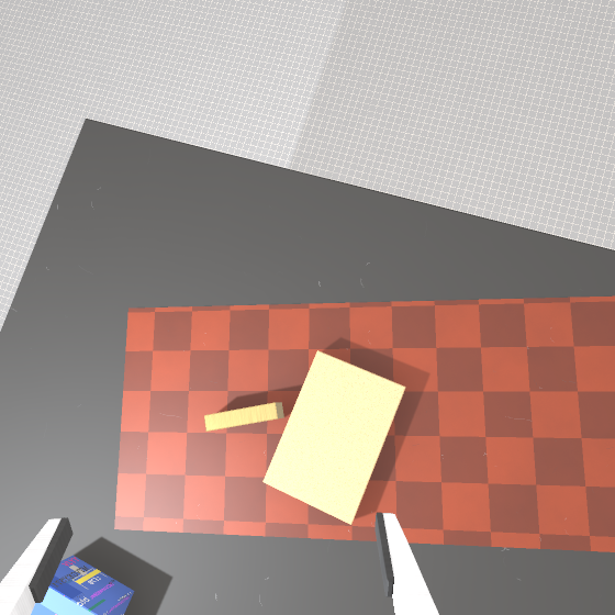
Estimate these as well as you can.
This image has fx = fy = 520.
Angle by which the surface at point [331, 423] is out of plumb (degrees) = 90
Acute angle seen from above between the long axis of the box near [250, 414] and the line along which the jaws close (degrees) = 9
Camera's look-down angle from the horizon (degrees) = 77
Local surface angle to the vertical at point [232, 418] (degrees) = 90
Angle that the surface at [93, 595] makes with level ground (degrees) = 90
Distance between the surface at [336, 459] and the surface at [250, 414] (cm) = 8.5
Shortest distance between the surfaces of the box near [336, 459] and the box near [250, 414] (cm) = 0.8
